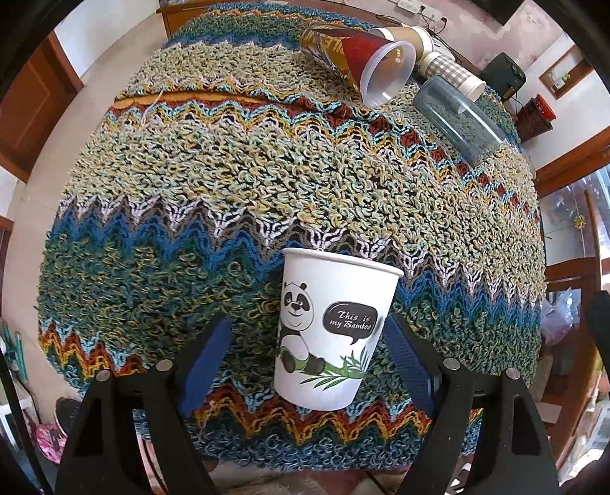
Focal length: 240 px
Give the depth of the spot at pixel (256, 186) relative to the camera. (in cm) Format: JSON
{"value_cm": 18.2}
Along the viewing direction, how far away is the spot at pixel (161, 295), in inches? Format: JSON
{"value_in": 6.0}
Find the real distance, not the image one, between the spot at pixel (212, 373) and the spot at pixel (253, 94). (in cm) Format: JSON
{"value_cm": 24.4}
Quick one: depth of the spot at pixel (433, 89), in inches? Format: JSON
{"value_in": 7.4}
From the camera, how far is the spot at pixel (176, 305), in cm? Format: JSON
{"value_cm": 15.4}
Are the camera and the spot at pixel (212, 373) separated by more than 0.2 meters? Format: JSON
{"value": false}
